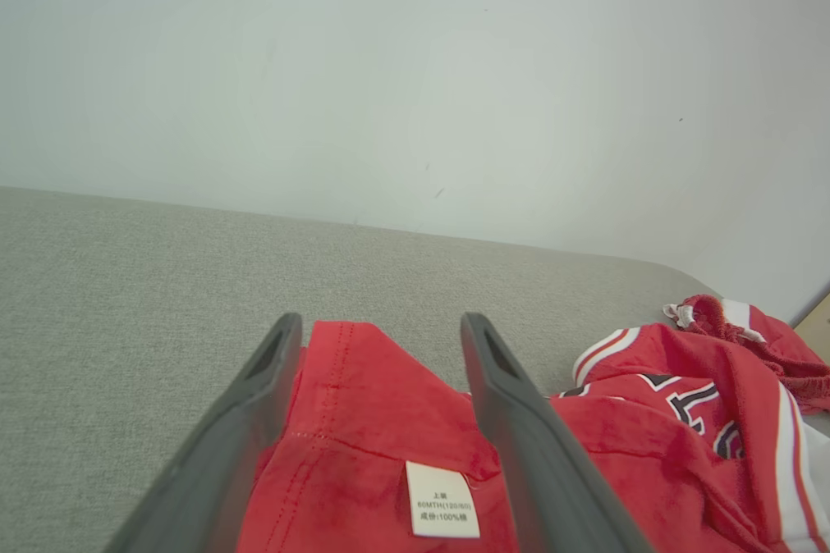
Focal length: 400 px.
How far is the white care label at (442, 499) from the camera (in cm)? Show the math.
Real size: about 2.5 cm
Opposite edges: (439, 468), (446, 537)
Size in the image = sqrt((446 - 439)^2 + (537 - 468)^2) = 69 px
Distance = focal length * real size / size in the image = 400 * 2.5 / 69 = 14.5 cm
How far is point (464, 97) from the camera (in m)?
0.532
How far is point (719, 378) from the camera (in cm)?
21.6
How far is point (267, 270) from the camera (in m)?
0.293
